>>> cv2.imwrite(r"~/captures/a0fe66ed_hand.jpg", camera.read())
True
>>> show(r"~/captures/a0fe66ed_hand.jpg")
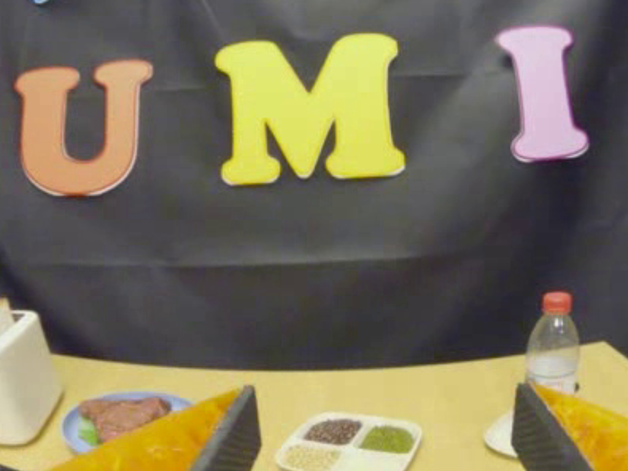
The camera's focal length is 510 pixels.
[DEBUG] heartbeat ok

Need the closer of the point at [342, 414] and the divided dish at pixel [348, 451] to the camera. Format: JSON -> {"answer": "divided dish at pixel [348, 451]"}
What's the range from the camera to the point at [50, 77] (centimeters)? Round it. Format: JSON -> {"answer_cm": 91}
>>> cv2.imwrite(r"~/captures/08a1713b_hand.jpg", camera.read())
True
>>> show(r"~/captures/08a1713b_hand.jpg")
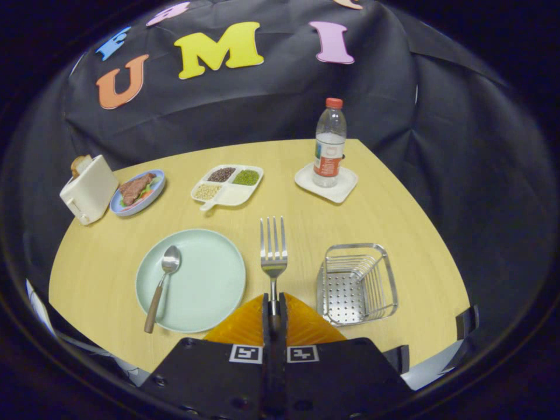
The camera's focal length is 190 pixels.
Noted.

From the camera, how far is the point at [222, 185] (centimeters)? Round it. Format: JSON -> {"answer_cm": 44}
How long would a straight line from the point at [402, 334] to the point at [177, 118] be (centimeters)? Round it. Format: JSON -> {"answer_cm": 102}
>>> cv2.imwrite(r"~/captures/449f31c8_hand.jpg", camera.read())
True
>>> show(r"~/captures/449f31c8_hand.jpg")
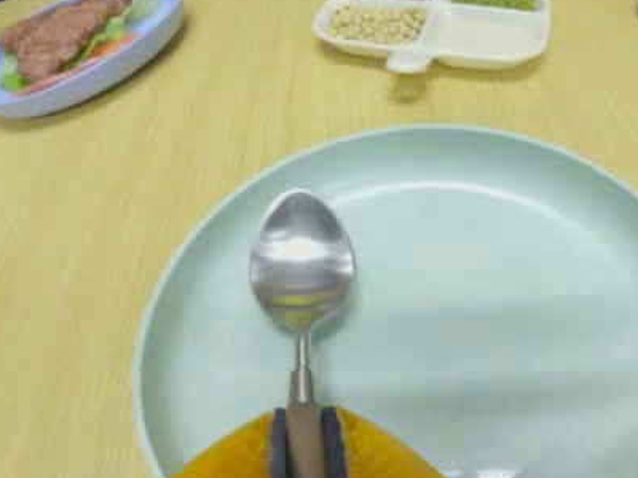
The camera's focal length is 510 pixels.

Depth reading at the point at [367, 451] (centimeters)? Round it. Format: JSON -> {"answer_cm": 12}
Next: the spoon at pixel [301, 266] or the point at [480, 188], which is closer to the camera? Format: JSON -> {"answer": "spoon at pixel [301, 266]"}
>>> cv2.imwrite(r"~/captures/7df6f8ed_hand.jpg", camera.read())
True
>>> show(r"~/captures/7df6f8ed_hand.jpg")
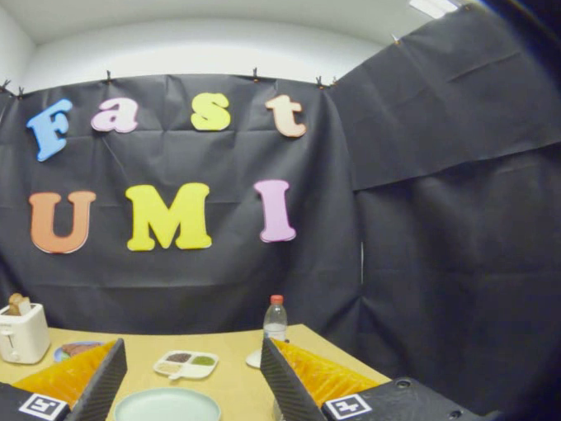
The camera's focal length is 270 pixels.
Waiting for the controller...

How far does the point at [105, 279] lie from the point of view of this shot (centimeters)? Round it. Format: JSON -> {"answer_cm": 85}
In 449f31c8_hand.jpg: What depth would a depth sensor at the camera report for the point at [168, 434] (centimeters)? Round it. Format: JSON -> {"answer_cm": 15}
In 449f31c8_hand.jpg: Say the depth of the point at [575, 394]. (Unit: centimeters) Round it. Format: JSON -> {"answer_cm": 16}
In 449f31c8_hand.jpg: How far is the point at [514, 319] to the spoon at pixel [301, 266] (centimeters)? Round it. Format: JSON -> {"answer_cm": 8}
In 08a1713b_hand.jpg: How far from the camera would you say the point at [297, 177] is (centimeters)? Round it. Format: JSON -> {"answer_cm": 46}
